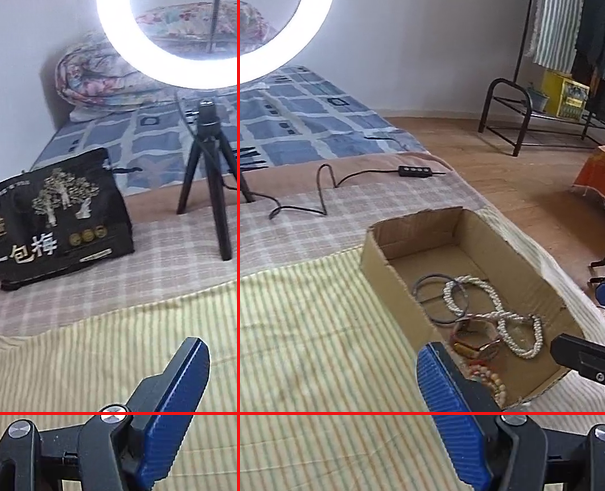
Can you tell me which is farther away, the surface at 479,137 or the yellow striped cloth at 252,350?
surface at 479,137
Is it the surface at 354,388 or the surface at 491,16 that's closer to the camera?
surface at 354,388
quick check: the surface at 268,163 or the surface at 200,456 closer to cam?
surface at 200,456
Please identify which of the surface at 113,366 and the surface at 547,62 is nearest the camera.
surface at 113,366
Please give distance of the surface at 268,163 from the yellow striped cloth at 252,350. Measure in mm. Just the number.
443
